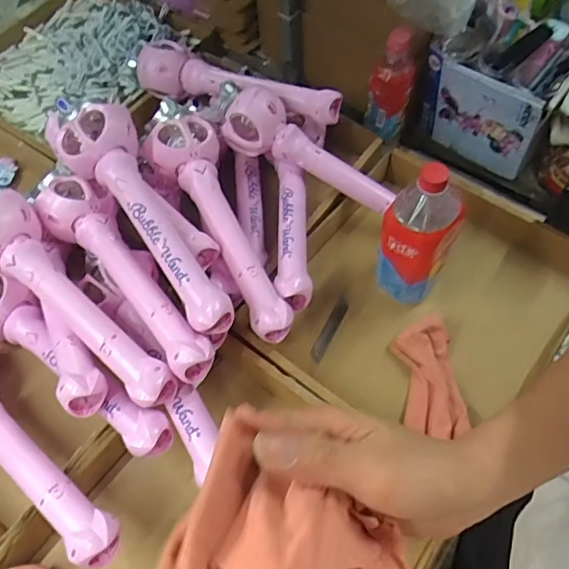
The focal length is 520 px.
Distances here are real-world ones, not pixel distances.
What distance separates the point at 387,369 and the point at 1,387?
500mm

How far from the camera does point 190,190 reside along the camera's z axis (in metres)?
0.690

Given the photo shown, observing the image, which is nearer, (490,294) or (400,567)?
(400,567)

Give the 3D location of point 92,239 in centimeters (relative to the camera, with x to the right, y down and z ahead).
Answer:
(-23.9, -5.6, 65.4)

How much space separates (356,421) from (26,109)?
90.7 cm

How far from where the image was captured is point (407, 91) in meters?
0.770

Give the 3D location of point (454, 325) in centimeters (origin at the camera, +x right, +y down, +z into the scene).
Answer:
(22.5, 5.4, 68.5)

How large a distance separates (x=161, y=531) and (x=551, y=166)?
0.733m

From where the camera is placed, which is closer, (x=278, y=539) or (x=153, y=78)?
(x=278, y=539)

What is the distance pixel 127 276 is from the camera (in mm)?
621

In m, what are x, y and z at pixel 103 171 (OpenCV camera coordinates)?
(-0.221, -0.138, 0.637)

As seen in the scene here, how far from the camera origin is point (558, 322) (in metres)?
0.689

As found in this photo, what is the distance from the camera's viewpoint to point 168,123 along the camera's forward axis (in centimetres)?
71.3

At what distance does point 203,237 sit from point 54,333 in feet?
0.669

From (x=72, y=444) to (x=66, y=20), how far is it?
0.812 m

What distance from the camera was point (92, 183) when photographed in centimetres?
66.7

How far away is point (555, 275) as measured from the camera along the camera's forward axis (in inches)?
27.87

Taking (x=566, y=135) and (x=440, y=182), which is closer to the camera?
(x=440, y=182)

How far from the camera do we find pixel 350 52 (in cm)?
80.6

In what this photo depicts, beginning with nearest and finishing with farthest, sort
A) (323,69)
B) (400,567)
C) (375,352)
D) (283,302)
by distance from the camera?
1. (400,567)
2. (283,302)
3. (375,352)
4. (323,69)

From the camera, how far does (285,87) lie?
73.0 centimetres

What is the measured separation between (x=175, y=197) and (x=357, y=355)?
1.098ft

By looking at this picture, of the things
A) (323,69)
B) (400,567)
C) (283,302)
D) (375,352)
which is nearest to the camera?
(400,567)
